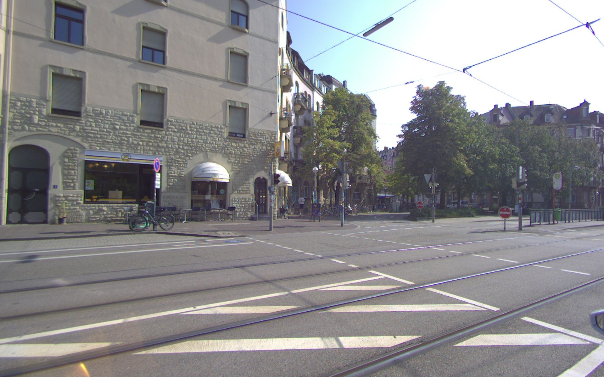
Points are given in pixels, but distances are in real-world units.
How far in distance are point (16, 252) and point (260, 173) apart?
533 inches

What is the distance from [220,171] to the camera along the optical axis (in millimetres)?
18423

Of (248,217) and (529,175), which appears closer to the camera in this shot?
(248,217)

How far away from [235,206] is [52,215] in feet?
30.0

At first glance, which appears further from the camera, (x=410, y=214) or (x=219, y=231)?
(x=410, y=214)

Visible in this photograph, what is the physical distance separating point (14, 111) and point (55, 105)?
154cm

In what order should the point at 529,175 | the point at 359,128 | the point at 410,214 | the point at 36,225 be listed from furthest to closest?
the point at 529,175, the point at 359,128, the point at 410,214, the point at 36,225

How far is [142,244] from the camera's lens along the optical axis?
1042cm

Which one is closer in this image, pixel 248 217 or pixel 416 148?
pixel 248 217

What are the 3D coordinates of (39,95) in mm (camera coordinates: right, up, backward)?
(-12524, 4348, -14643)

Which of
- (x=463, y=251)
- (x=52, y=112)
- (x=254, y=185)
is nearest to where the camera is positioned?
(x=463, y=251)

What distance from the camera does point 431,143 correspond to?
32.0 metres

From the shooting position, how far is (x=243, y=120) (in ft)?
67.1

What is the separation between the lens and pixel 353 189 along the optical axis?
5269cm

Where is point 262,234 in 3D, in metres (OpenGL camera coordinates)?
(-1.85, -1.85, -13.72)

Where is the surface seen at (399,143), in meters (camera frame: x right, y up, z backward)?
(11.45, 5.55, -37.39)

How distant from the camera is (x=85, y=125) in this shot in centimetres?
1561

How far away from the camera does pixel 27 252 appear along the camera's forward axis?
8841 mm

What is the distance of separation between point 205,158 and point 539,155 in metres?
43.2

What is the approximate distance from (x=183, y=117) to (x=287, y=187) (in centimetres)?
1485

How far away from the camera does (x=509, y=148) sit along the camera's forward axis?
3453cm

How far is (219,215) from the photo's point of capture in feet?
63.3

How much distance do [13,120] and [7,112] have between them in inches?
14.7
